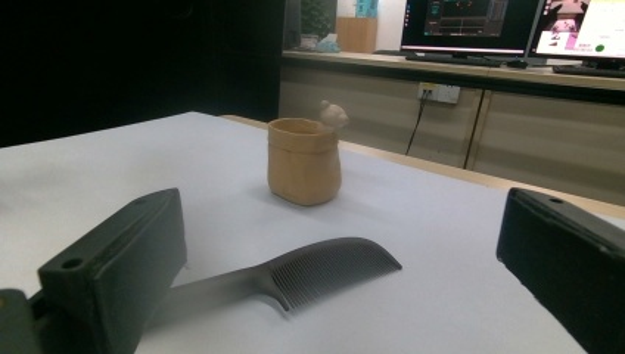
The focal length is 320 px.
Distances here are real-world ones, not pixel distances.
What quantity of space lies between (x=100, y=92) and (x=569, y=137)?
1740 millimetres

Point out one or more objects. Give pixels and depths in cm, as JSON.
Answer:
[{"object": "cup", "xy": [304, 161], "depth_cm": 32.3}, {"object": "comb", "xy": [295, 280], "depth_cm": 23.1}]

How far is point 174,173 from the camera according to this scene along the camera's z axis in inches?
16.00

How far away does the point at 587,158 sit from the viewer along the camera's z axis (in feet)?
3.922

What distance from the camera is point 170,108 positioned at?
1395mm

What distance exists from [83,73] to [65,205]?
3.255 ft

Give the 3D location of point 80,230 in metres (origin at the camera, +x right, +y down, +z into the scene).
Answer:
(-0.209, 0.049, 0.287)

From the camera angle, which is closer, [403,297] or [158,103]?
[403,297]

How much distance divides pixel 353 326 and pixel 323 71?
1643mm

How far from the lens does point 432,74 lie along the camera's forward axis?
4.562ft

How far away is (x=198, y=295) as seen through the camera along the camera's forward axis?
0.713 ft

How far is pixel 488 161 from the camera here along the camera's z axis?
4.600ft

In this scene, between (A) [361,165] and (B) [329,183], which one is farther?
(A) [361,165]

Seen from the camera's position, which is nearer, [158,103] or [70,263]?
[70,263]

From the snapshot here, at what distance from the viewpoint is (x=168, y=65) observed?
1369 millimetres

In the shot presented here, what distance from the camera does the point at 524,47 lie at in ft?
4.844

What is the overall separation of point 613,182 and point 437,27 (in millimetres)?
1042

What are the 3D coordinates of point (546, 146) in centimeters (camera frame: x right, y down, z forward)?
(92.9, -11.7, 126.1)
